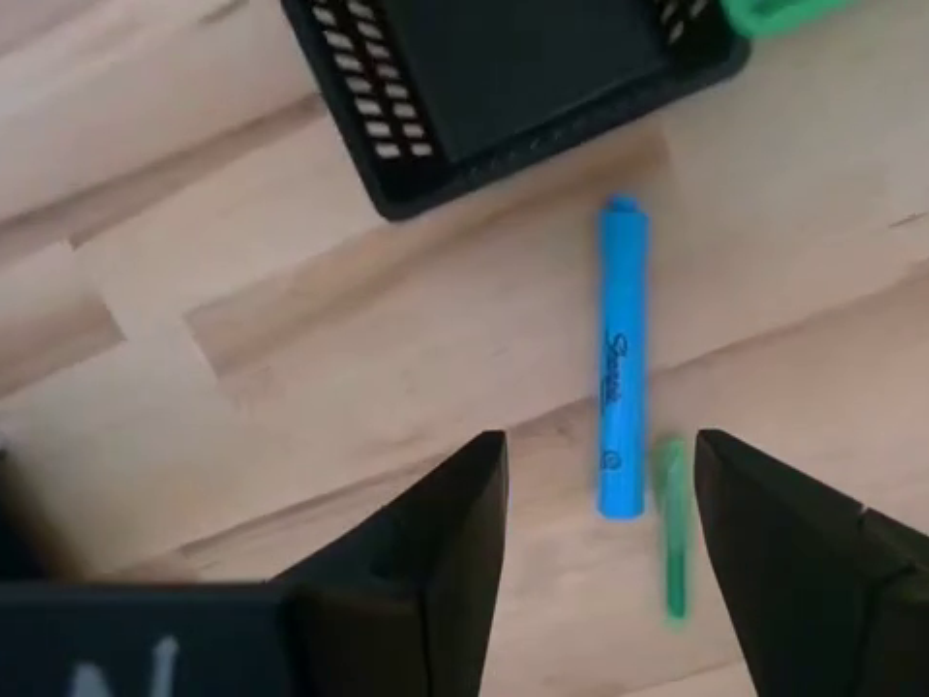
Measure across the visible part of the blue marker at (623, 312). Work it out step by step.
True size ≈ 12.2 cm
Edges: (622, 518), (624, 196)
Size in pixels = √((624 - 622)² + (518 - 196)²) = 322 px
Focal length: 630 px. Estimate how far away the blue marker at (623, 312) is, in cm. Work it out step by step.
Distance from the camera = focal length × true size / size in pixels = 630 × 12.2 / 322 = 23.9 cm
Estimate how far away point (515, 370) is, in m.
0.25
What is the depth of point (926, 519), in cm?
25.3
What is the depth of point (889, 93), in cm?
21.3
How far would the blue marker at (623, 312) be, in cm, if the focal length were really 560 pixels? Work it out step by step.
Distance from the camera = focal length × true size / size in pixels = 560 × 12.2 / 322 = 21.2 cm
